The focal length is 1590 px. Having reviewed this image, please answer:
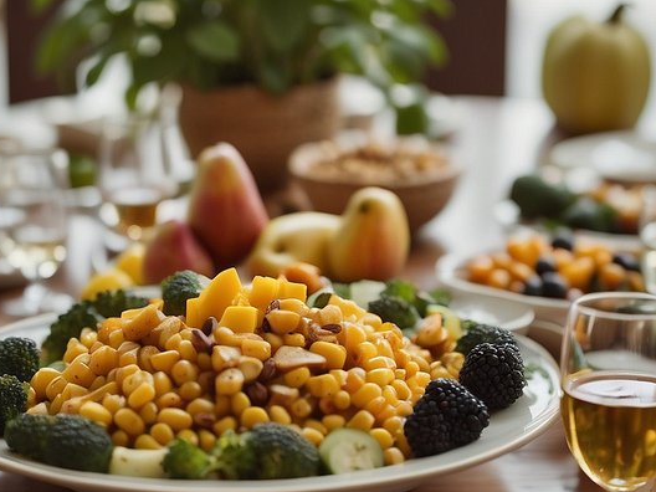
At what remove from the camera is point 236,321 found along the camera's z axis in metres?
1.35

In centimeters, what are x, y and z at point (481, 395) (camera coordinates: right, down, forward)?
(14, 13, 141)

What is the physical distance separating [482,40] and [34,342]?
345 centimetres

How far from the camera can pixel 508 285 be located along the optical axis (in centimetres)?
188

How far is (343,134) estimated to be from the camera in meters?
2.84

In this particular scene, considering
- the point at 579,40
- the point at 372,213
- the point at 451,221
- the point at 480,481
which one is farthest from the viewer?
the point at 579,40

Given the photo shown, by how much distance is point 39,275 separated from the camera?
198 cm

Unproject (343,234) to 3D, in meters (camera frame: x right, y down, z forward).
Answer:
(0.02, -0.01, 2.00)

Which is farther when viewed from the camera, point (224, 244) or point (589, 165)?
point (589, 165)

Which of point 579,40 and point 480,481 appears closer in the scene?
point 480,481

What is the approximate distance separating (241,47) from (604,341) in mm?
1444

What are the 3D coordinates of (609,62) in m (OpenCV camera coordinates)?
(0.51, -0.33, 2.91)

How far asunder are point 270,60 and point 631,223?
2.10ft

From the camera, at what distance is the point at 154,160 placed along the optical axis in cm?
216

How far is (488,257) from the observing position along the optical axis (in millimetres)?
1946

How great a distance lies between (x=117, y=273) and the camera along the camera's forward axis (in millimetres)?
1898

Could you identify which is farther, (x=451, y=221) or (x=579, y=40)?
(x=579, y=40)

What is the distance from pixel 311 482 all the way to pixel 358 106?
1.88 meters

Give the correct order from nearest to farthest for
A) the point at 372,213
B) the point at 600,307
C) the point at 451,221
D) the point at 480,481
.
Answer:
the point at 600,307
the point at 480,481
the point at 372,213
the point at 451,221

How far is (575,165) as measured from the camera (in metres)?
2.64

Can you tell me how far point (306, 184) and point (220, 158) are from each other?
0.24m

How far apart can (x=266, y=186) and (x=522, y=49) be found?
2502 mm

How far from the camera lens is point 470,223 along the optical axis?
7.86 feet
